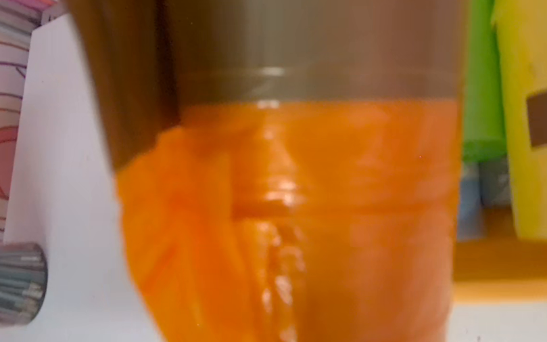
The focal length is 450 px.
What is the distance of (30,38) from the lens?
64.8 cm

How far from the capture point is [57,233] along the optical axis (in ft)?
1.742

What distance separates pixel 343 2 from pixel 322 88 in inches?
0.41

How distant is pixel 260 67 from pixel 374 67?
0.015 meters

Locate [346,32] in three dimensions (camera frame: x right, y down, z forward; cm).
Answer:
(0.9, -1.6, 5.6)

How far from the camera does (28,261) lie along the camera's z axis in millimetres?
526

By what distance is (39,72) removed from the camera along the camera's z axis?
621 millimetres

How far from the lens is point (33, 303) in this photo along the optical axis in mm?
521

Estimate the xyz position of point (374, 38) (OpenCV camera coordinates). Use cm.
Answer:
(1.3, -1.6, 5.7)

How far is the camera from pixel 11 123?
26.58 inches

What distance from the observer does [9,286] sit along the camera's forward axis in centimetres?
50.6

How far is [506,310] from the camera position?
0.757 feet

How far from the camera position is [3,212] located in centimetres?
66.5

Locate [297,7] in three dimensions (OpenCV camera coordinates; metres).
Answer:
(0.003, -0.019, 0.056)
